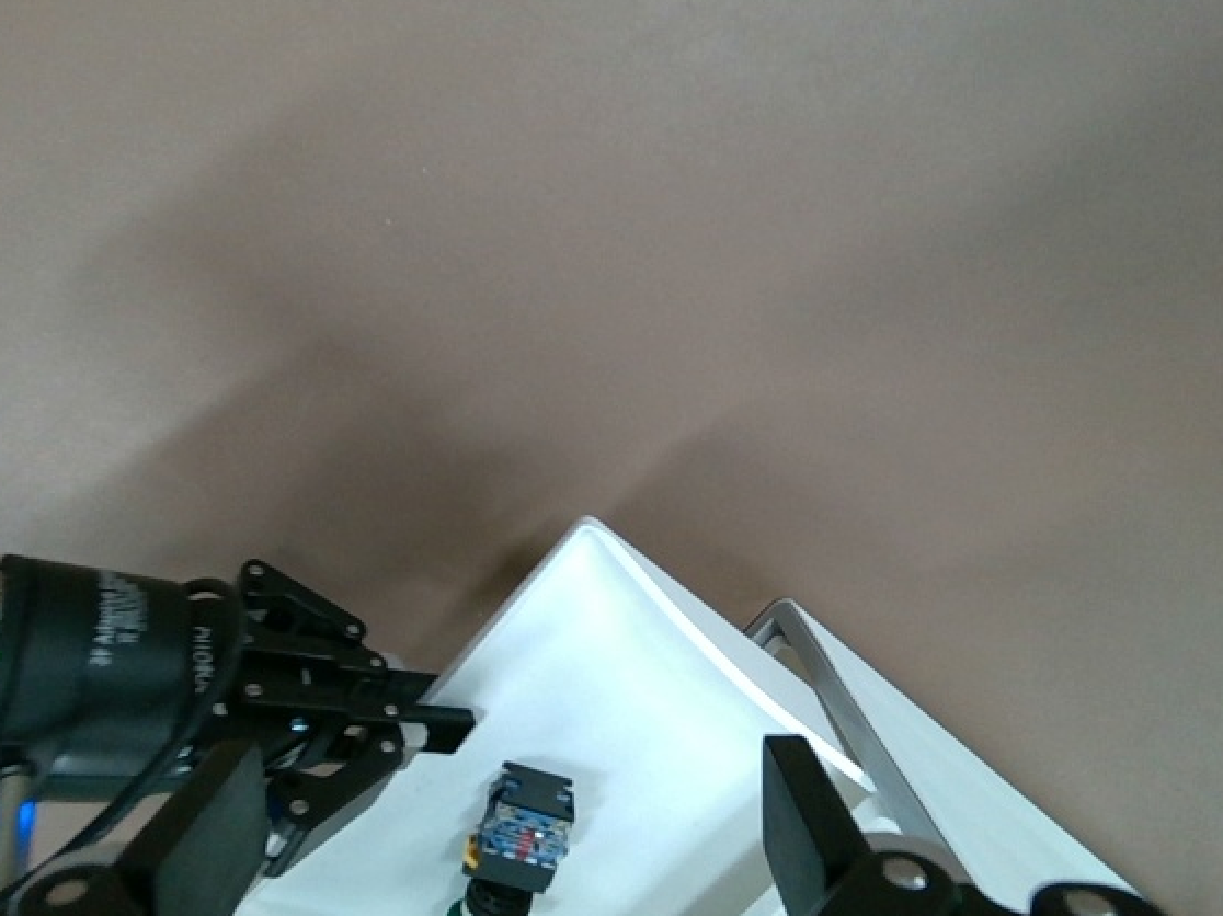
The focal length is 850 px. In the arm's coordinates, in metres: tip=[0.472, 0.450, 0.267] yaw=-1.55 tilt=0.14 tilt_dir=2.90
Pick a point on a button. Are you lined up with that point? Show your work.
Button: pixel (516, 855)
Where the gripper would land: (560, 432)
Error right in the picture ≈ -0.016 m
Error up in the picture ≈ -0.158 m
Picture right, in the arm's axes = (cos(yaw), sin(yaw)) = (cos(-1.55), sin(-1.55)) = (0.021, -1.000)
Picture up, in the arm's axes = (-sin(yaw), cos(yaw)) = (1.000, 0.021)
Move = error right × picture right + error up × picture up = -0.016 × (0.021, -1.000) + (-0.158) × (1.000, 0.021) = (-0.158, 0.013) m
Target = tip + move = (0.472, 0.450) + (-0.158, 0.013) = (0.314, 0.463) m
Length of the move = √((-0.158)² + 0.013²) = 0.159 m
Lined up (within 0.02 m)? 0.159 ≥ 0.02, so no
